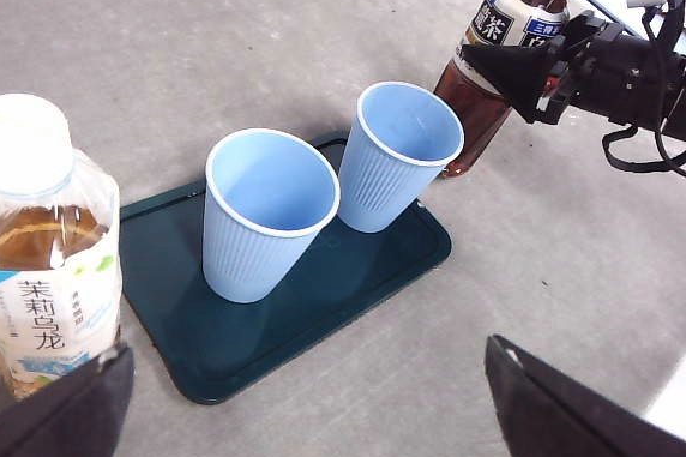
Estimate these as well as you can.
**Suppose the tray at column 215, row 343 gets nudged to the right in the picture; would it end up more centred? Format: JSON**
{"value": "yes"}

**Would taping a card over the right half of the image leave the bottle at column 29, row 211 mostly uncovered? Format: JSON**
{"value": "yes"}

